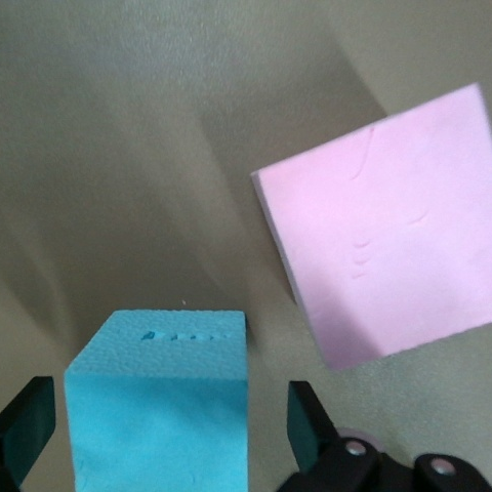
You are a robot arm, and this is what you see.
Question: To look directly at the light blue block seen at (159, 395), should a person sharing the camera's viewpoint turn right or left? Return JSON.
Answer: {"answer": "left"}

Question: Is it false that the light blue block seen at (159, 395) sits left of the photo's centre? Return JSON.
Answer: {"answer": "no"}

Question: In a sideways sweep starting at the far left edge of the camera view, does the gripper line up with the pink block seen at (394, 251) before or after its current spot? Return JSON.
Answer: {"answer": "after"}

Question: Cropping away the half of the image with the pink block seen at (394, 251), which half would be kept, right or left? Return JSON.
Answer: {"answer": "left"}

